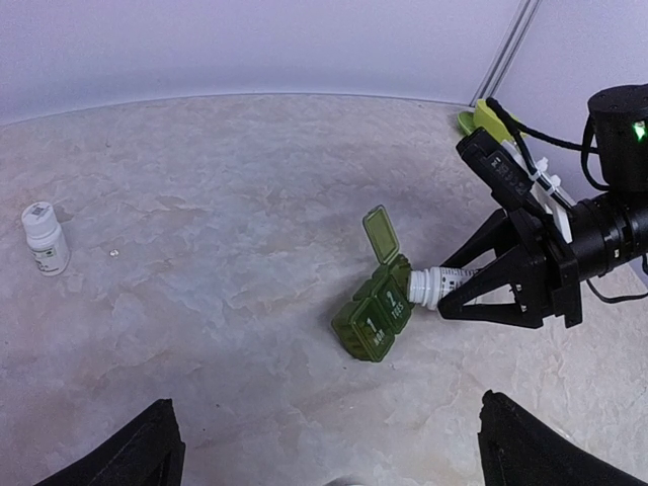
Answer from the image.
Seen from the wrist camera, if the arm fetches the white pill bottle at <437, 287> and brings it back to the gripper's starting point, is the trip out a move to the left?
Answer: no
Which side of the frame should the arm head for if it wants to avoid the white pill bottle at <437, 287>: right or left?
Answer: left
